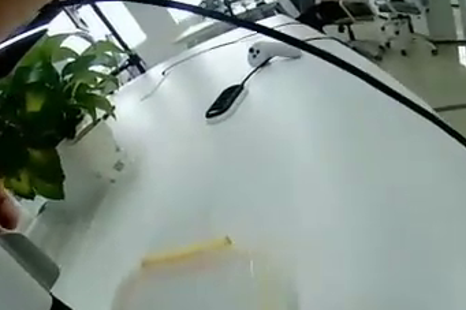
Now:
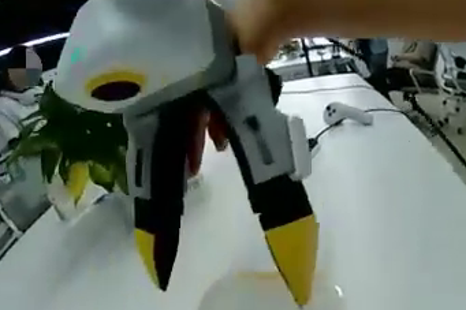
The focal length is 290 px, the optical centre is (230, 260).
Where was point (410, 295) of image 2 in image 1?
[374, 241]
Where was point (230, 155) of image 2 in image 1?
[156, 125]
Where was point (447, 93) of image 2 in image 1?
[384, 19]
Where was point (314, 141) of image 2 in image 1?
[240, 87]
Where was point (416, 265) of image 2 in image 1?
[375, 202]
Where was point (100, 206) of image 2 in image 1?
[43, 215]
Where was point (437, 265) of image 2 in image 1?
[402, 197]
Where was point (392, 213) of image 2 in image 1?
[337, 146]
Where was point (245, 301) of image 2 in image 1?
[181, 287]
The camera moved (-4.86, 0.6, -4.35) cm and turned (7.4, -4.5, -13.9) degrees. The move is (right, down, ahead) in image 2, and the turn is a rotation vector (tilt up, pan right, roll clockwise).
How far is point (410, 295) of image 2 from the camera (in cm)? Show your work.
Match in image 1: (374, 241)
Lens distortion: too large to triangulate
Depth by eye ≈ 23.8 cm
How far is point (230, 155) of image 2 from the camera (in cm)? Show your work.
Match in image 1: (156, 125)
Lens distortion: too large to triangulate
Depth by eye ≈ 65.0 cm
